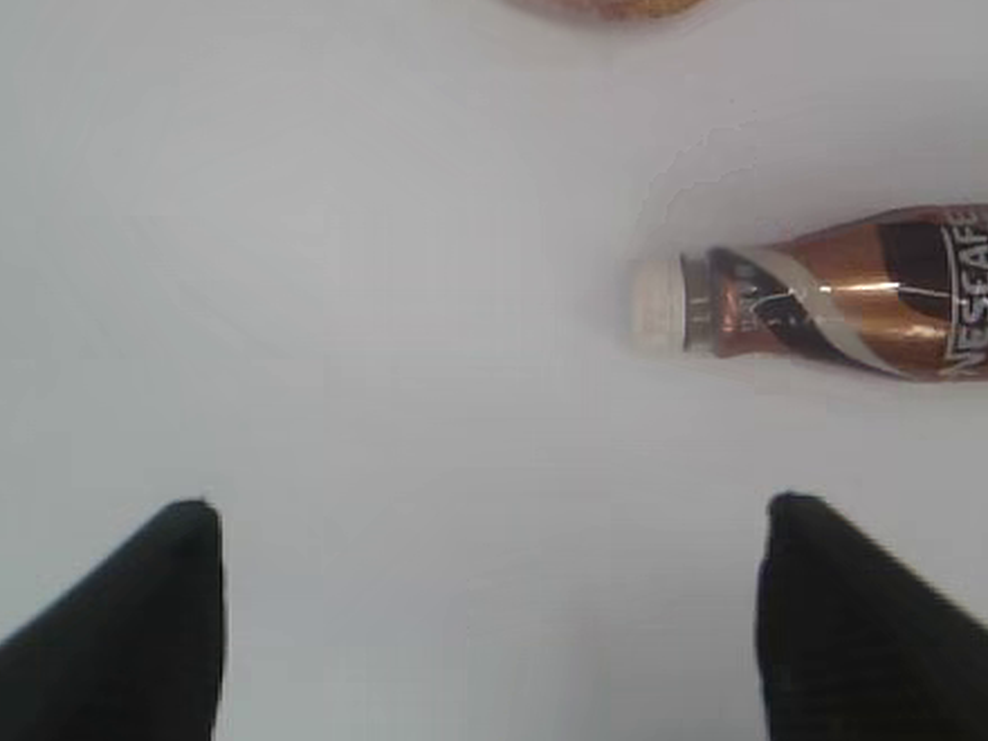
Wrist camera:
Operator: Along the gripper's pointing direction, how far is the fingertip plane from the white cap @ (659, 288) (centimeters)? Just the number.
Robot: 23.4
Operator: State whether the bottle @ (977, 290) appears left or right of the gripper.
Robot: right
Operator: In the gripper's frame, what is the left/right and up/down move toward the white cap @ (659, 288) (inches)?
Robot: right by 2.3; down by 2.2
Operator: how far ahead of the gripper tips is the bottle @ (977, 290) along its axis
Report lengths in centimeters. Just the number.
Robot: 21.6
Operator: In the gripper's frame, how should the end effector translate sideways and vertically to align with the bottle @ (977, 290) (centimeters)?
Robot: right by 15.1; down by 5.0
